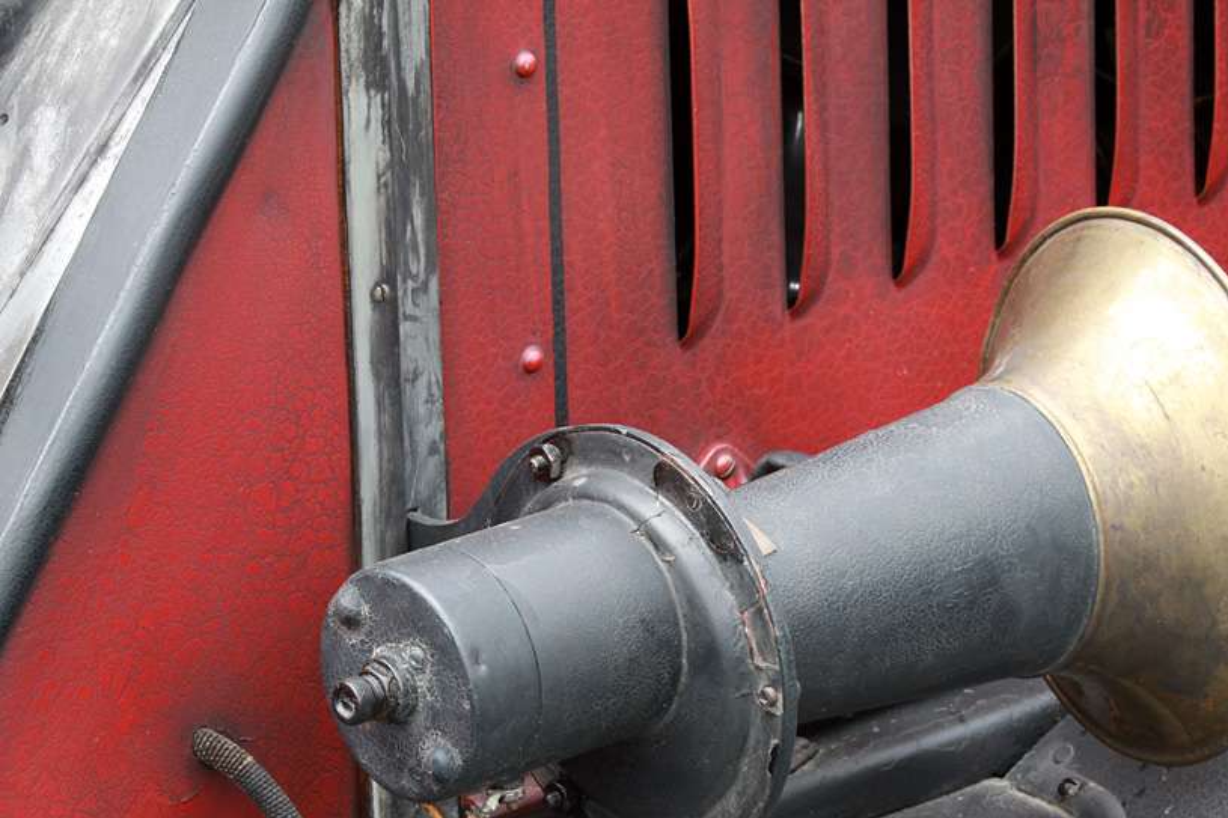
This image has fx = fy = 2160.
1. Which one is less deep in the scene, the point at <937, 95> or the brass horn bell?
The brass horn bell.
2. For this image, determine the depth of the point at <873, 273>.
0.797 meters.
3. Give the depth of the point at <1188, 452> relative to the camera.
0.691 meters.
